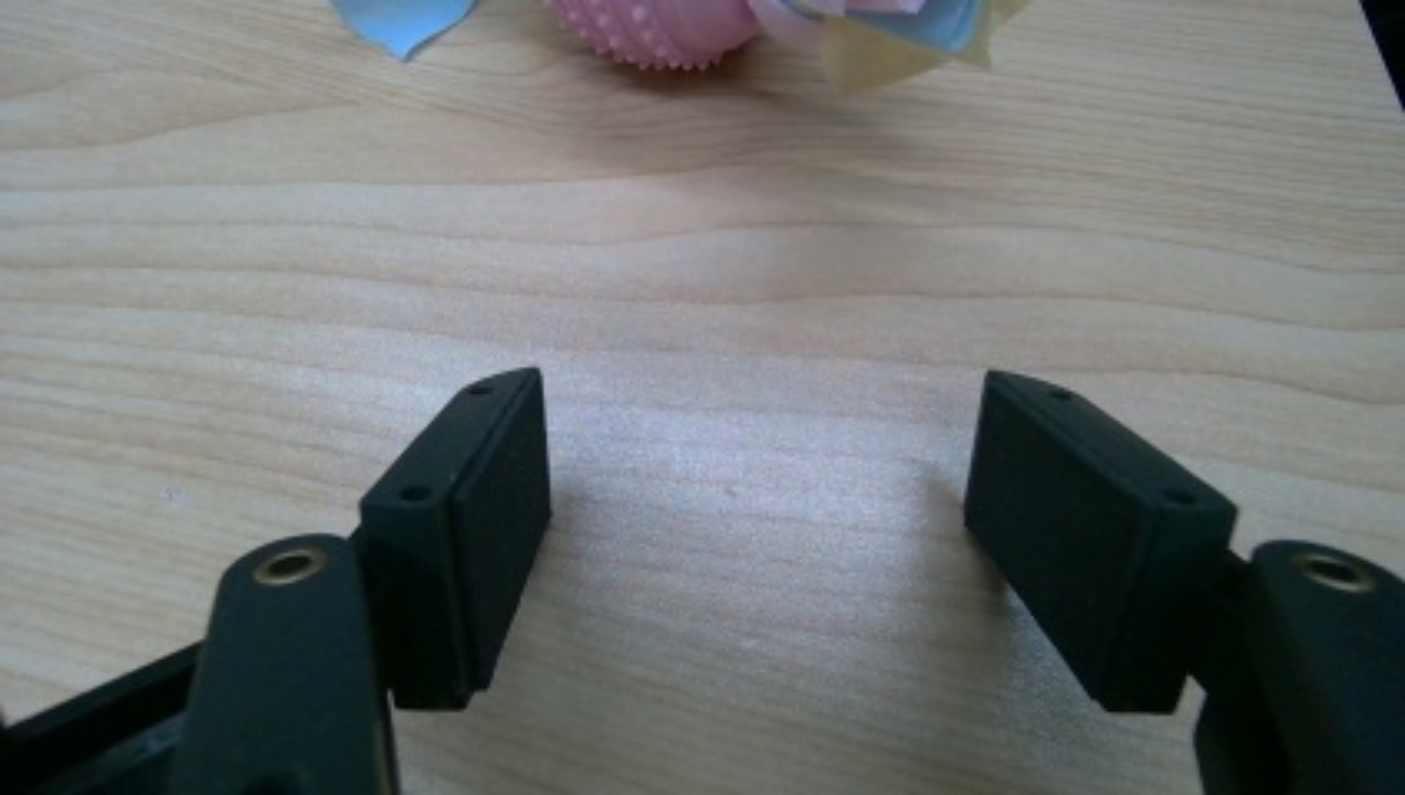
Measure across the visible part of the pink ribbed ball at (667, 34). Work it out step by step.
Real span ≈ 3.4 cm
Opposite edges: (581, 34), (753, 34)
Span in pixels = 753 - 581 = 172 px
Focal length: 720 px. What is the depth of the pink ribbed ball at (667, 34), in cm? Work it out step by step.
Distance = focal length * real span / span in pixels = 720 * 3.4 / 172 = 14.2 cm
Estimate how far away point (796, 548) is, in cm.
10.3
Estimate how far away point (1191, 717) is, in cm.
9.1
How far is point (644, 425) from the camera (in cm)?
11.3
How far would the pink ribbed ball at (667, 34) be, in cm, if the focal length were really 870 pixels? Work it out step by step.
Distance = focal length * real span / span in pixels = 870 * 3.4 / 172 = 17.2 cm
